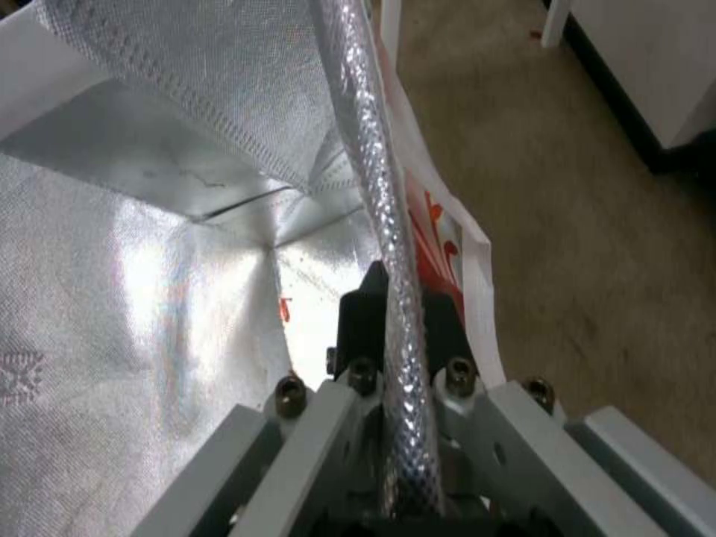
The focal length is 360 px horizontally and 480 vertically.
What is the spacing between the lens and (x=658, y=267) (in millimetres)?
790

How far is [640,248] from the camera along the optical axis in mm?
811

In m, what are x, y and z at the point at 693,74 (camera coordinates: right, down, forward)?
(0.720, -0.316, 0.765)

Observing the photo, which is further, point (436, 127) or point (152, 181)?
point (436, 127)

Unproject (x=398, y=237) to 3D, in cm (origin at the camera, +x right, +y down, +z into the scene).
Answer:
(1.1, -0.7, 9.9)

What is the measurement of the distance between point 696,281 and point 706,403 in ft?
0.692

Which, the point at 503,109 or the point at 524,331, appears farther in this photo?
the point at 503,109

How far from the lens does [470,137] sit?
97.5cm

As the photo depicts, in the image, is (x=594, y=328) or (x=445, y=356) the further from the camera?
(x=594, y=328)

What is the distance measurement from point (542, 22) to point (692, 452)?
3.213 feet

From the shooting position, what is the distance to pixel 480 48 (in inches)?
43.99

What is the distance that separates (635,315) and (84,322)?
3.009ft

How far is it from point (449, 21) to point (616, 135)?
0.568 meters

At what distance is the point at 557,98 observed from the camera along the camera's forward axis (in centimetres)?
101.1

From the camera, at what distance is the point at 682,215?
2.751 feet

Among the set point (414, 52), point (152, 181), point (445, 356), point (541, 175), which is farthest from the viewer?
point (414, 52)

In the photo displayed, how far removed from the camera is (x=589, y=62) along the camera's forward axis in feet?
3.374

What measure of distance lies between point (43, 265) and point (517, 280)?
0.797 meters

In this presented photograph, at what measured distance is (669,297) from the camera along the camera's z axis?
29.95 inches

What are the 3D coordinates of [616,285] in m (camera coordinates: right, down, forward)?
(0.564, 0.023, 0.778)

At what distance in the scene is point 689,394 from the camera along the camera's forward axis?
0.681m

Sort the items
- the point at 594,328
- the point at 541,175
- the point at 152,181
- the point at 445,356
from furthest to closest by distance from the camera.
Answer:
the point at 541,175
the point at 594,328
the point at 152,181
the point at 445,356

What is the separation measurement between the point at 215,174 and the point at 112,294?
0.086 m
